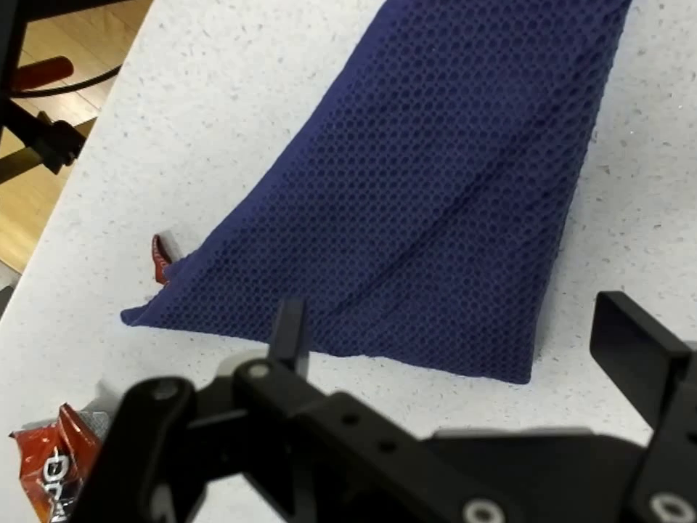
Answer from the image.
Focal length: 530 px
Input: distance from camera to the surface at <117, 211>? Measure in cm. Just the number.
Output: 32
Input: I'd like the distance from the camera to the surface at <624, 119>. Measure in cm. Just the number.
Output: 23
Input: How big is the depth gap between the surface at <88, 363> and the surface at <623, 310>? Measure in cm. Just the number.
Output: 27
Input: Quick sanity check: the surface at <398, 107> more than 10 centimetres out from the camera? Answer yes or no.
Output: yes
